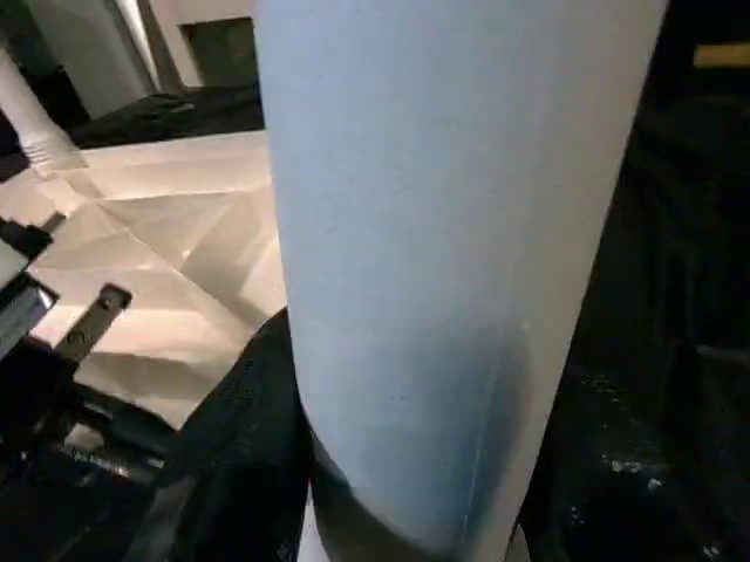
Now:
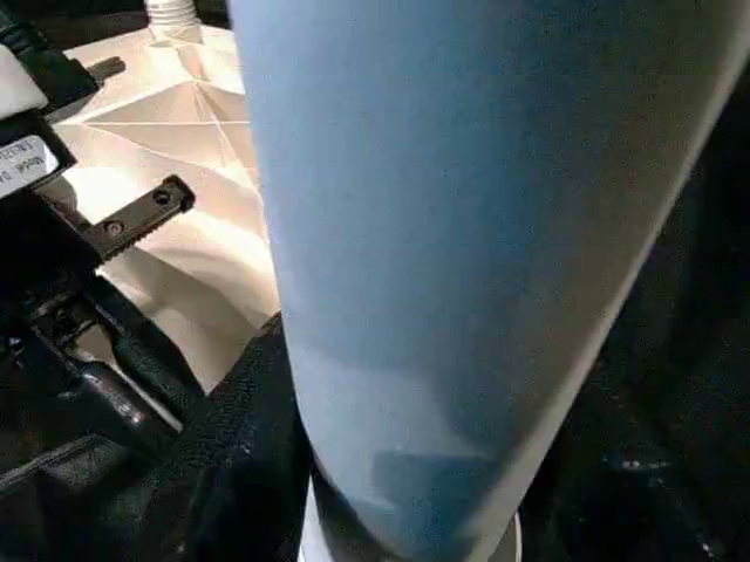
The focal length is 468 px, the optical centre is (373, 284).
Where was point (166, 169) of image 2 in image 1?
[99, 281]
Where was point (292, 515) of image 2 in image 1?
on the gripper
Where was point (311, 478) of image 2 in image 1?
on the gripper
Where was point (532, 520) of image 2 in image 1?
on the gripper
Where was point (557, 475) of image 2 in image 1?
on the gripper
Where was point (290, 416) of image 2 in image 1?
on the gripper
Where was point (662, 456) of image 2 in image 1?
on the gripper
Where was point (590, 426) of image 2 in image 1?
on the gripper
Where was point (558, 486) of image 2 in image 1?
on the gripper
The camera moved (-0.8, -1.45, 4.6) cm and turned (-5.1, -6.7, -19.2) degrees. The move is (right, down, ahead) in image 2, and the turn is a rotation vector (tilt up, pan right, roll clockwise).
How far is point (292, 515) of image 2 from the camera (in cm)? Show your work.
Match in image 1: it moves with the camera, so can't triangulate
Depth by eye ≈ 7.1 cm
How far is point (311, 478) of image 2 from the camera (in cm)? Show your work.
Match in image 1: it moves with the camera, so can't triangulate
Depth by eye ≈ 8.1 cm
